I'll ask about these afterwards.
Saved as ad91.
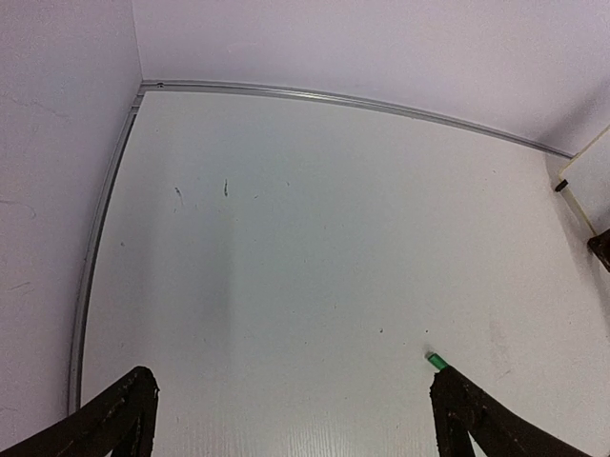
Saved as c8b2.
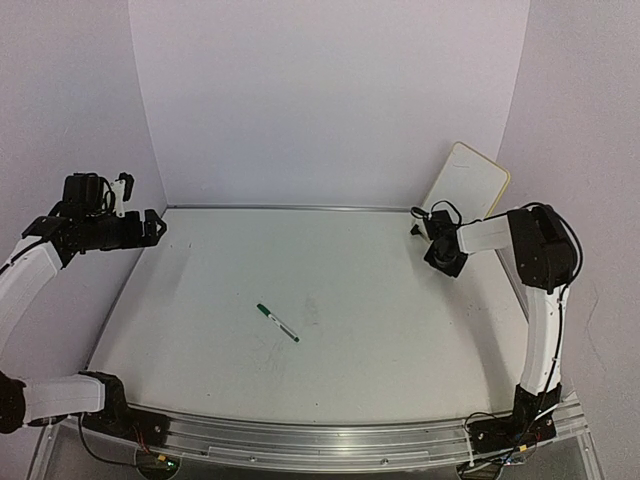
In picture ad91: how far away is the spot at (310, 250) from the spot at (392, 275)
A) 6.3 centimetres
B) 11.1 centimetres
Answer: B
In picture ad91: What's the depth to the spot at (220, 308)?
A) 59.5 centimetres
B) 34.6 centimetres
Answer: B
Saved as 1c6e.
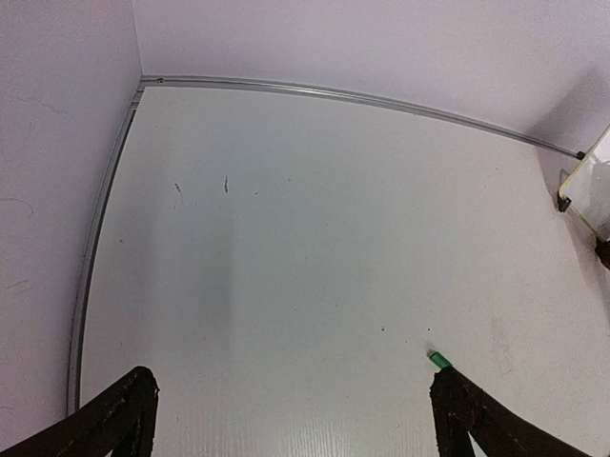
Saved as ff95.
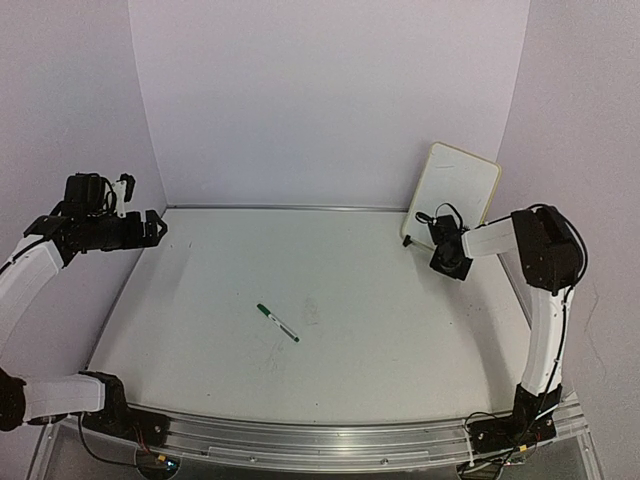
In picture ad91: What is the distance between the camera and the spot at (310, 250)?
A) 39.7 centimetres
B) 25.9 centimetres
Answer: A
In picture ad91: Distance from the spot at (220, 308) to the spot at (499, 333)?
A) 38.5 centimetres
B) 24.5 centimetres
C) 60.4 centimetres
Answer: A
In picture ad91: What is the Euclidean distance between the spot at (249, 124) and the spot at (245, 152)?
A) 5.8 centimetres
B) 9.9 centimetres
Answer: A
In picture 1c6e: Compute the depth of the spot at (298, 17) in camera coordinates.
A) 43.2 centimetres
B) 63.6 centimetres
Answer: A
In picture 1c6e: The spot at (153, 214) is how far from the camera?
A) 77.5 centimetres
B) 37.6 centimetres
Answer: B
